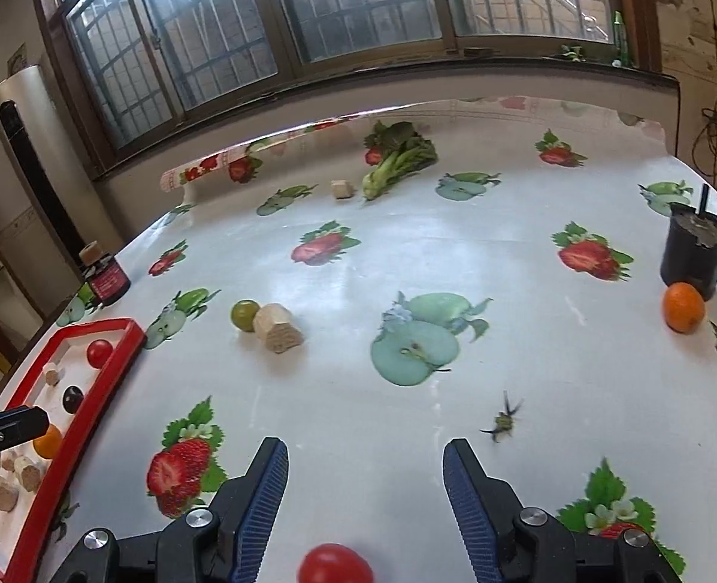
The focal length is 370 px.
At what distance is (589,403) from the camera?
17.6cm

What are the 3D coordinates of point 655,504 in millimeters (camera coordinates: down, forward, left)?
(99, 117, -152)

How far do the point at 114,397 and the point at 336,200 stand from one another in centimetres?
35.3

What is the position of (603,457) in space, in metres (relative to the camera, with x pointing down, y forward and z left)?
(0.082, 0.148, -0.131)

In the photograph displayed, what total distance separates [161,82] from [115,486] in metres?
1.838

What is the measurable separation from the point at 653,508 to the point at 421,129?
21.25 inches

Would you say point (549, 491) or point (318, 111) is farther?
point (318, 111)

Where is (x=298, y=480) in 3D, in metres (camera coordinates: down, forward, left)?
(0.105, 0.186, 0.034)

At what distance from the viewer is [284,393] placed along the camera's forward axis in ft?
0.787

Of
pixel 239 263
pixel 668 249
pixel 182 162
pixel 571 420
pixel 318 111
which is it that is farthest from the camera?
pixel 182 162

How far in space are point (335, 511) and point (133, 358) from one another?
0.895ft

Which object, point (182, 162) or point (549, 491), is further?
point (182, 162)

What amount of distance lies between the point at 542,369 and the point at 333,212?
32.1cm

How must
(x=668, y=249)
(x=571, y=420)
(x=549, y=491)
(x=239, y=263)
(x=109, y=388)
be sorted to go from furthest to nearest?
(x=239, y=263) > (x=109, y=388) > (x=668, y=249) > (x=571, y=420) > (x=549, y=491)

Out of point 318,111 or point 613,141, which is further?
point 318,111

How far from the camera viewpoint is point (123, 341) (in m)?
0.302

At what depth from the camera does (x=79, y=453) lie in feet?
0.778

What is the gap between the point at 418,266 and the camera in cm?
31.6

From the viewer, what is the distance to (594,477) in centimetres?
14.2

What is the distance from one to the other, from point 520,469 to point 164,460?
0.233 m

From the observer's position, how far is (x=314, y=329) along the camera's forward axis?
0.928ft

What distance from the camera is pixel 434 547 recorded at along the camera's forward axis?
0.458 ft

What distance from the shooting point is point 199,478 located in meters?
0.199
